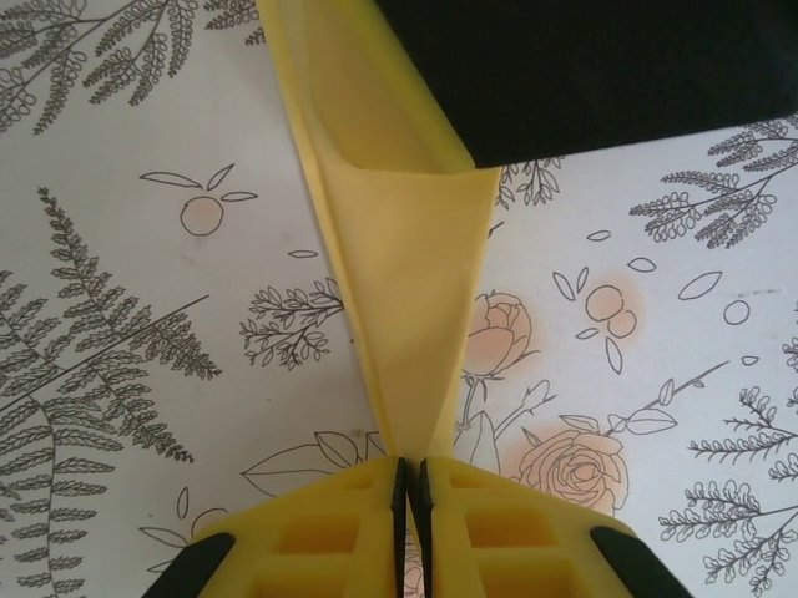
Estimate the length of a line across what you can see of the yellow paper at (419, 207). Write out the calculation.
True size: about 3.7 cm
Edge pixels: (325, 235), (495, 186)
Size in the image = sqrt((495 - 325)^2 + (235 - 186)^2) = 177 px
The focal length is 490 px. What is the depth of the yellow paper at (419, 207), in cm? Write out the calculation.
Depth = focal length * true size / size in the image = 490 * 3.7 / 177 = 10.2 cm
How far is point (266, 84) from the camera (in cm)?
9.7
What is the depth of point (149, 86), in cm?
9.5
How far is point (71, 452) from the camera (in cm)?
9.9
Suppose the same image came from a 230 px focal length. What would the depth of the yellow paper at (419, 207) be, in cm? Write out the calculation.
Depth = focal length * true size / size in the image = 230 * 3.7 / 177 = 4.8 cm
